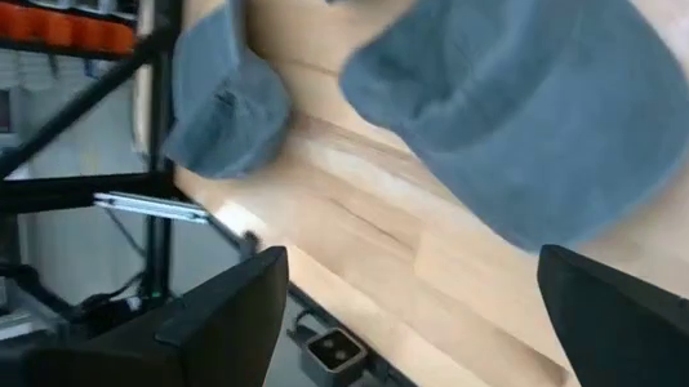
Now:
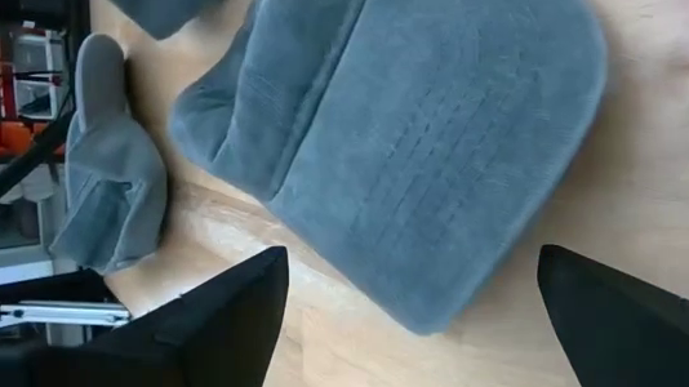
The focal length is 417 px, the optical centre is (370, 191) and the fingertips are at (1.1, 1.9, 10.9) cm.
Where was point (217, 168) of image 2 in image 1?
[419, 128]
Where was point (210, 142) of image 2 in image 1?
[410, 107]
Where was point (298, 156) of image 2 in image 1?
[489, 139]
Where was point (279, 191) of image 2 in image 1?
[459, 151]
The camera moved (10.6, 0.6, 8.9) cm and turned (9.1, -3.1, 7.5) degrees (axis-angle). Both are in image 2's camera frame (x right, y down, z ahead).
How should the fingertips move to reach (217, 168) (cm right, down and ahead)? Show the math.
Same point in image 1: (419, 128)
Lens distortion: small
With the camera's turn undone = (419, 128) rotated by (-9.1, 3.1, -7.5) degrees = (437, 187)
Parallax in x = 437 - 217 = 220 px
Pixels from centre = 437 - 370 = 67 px
Depth = (focal length * move right - pixels from centre * move ahead) / parallax = (417 * 10.6 - 67 * 8.9) / 220 = (4420.2 - 596.3) / 220 = 3823.9 / 220 = 17.4 cm
Right of the camera = (x - centre x) * depth / focal length = (217 - 370) * 17.4 / 417 = -6.4 cm
Down from the camera = (y - centre y) * depth / focal length = (168 - 191) * 17.4 / 417 = -1.0 cm
From the fingertips = (right, down, depth) - fingertips = (-6.4, -1.0, 17.4) - (1.1, 1.9, 10.9) = (-7.5, -2.9, 6.5) cm
Would closing now pinch that exact spot? no
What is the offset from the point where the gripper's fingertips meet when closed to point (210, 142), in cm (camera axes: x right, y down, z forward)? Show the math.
Same point in image 1: (410, 107)
Lens distortion: small
With the camera's turn undone = (410, 107) rotated by (-9.1, 3.1, -7.5) degrees = (425, 168)
Parallax in x = 425 - 210 = 215 px
Pixels from centre = 425 - 370 = 55 px
Depth = (focal length * move right - pixels from centre * move ahead) / parallax = (417 * 10.6 - 55 * 8.9) / 215 = (4420.2 - 489.5) / 215 = 3930.7 / 215 = 18.3 cm
Right of the camera = (x - centre x) * depth / focal length = (210 - 370) * 18.3 / 417 = -7.0 cm
Down from the camera = (y - centre y) * depth / focal length = (142 - 191) * 18.3 / 417 = -2.2 cm
From the fingertips = (right, down, depth) - fingertips = (-7.0, -2.2, 18.3) - (1.1, 1.9, 10.9) = (-8.1, -4.1, 7.4) cm
Would closing now pinch that exact spot? no
